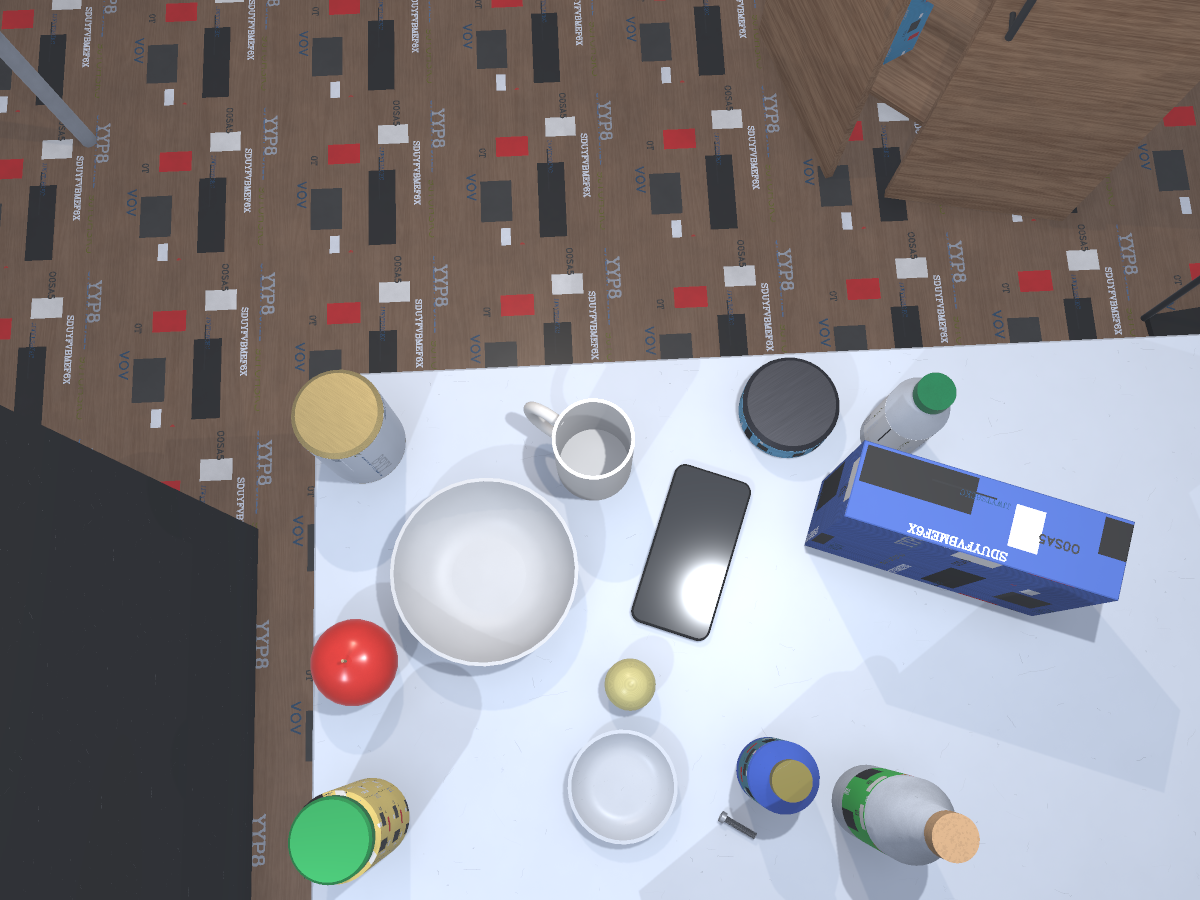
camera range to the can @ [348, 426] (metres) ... 0.865
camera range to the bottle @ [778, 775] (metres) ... 0.801
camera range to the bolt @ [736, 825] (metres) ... 0.898
